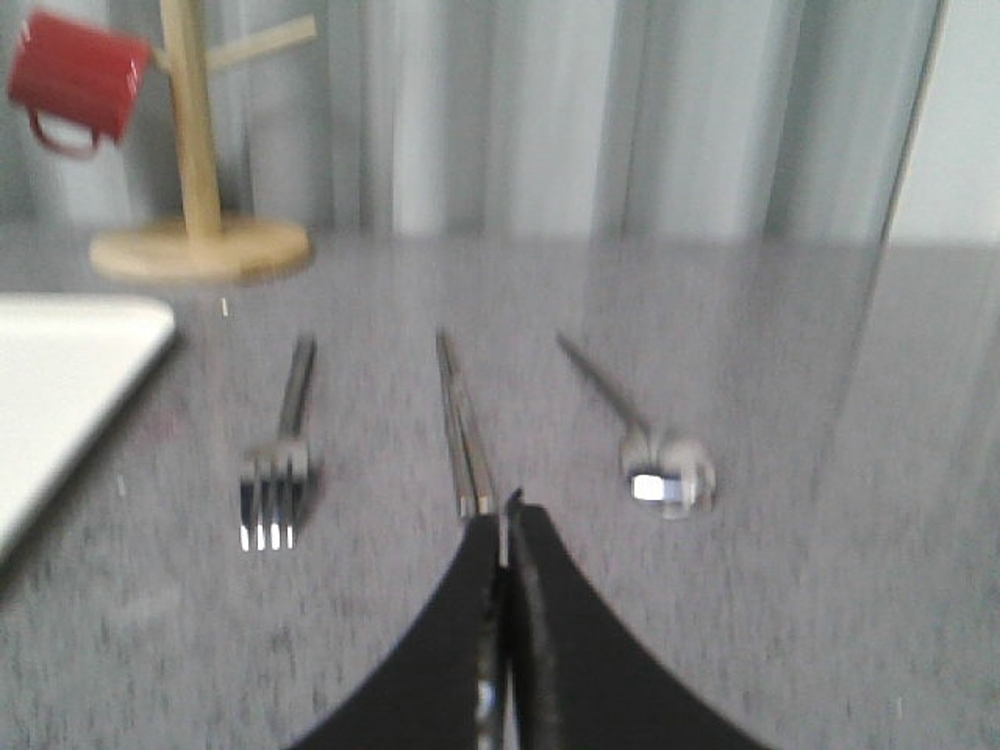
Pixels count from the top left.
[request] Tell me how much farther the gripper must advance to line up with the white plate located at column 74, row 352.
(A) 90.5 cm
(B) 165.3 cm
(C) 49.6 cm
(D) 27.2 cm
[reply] D
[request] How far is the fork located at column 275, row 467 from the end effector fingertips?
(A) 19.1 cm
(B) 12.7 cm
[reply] A
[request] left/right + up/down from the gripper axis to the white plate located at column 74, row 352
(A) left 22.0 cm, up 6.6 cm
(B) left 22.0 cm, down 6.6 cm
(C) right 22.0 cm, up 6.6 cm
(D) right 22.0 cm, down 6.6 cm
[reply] B
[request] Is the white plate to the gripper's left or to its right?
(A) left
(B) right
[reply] A
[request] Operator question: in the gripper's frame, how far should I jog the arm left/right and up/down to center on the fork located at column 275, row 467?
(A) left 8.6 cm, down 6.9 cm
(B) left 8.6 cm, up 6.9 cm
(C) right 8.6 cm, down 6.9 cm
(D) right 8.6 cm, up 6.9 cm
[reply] A
